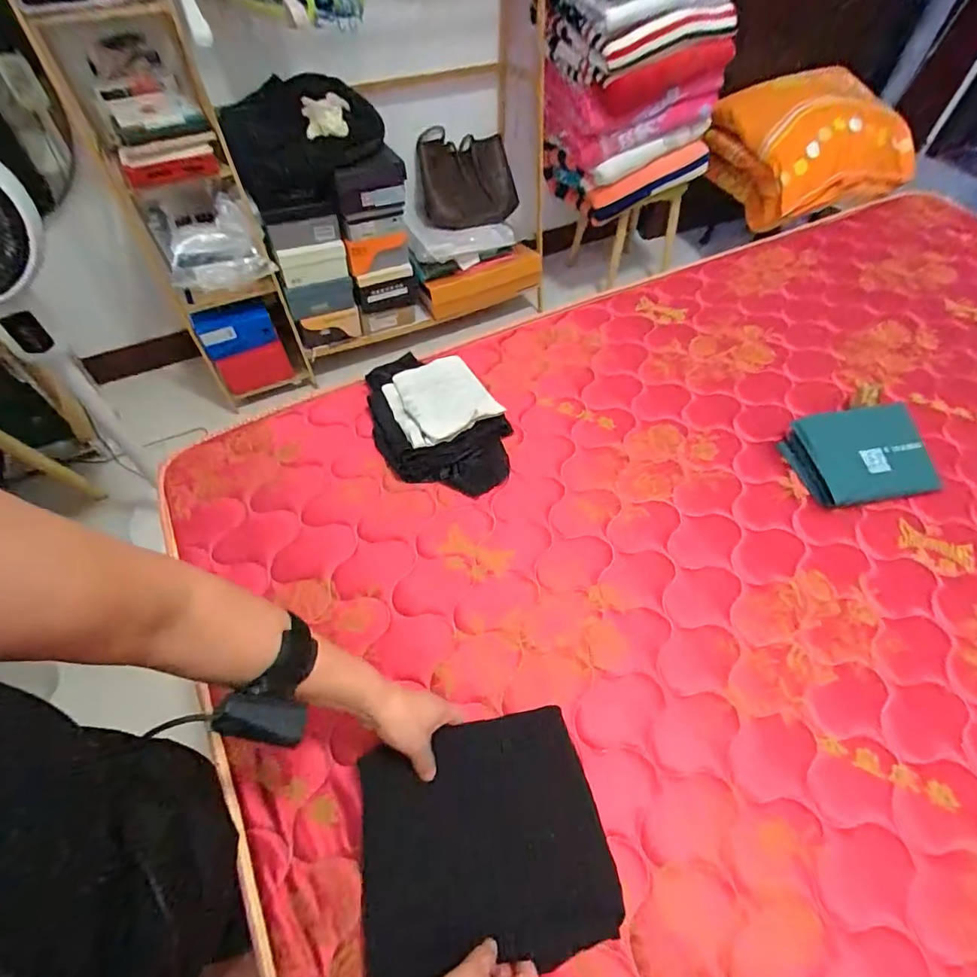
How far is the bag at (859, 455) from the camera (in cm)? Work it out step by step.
Edges: (789, 466), (924, 444)
Actual size ≈ 21.7 cm
Apparent size = √((924 − 789)² + (466 − 444)²) = 137 px
Focal length ≈ 500 px
Depth = focal length × actual size / apparent size = 500 × 21.7 / 137 = 79.2 cm
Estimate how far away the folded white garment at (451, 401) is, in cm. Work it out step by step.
Edges: (395, 421), (479, 380)
Actual size ≈ 15.6 cm
Apparent size = √((479 − 395)² + (421 − 380)²) = 93 px
Depth = focal length × actual size / apparent size = 500 × 15.6 / 93 = 83.9 cm
